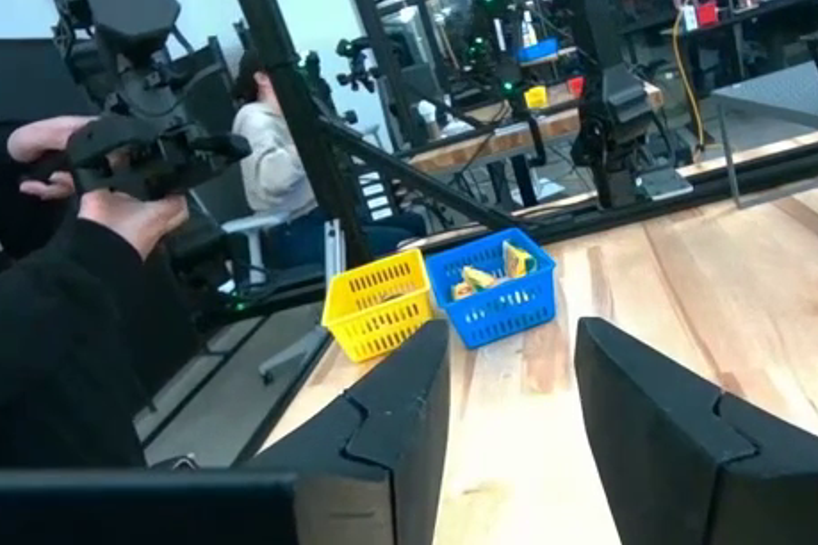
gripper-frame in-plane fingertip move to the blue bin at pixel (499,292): 1.5cm to the right and 16.5cm down
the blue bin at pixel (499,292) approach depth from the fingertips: 38.8cm
